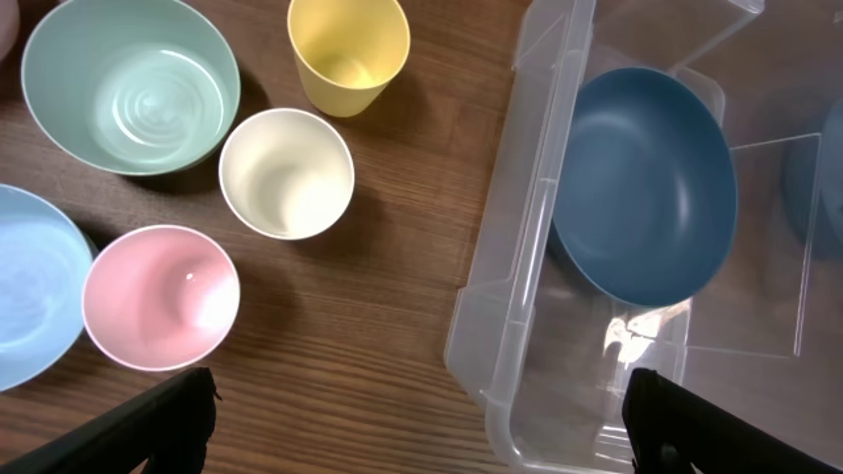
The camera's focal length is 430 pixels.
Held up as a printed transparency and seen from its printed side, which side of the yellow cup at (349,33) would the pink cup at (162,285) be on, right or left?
Left.
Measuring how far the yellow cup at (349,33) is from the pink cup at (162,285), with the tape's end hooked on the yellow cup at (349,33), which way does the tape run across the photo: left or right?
Left.
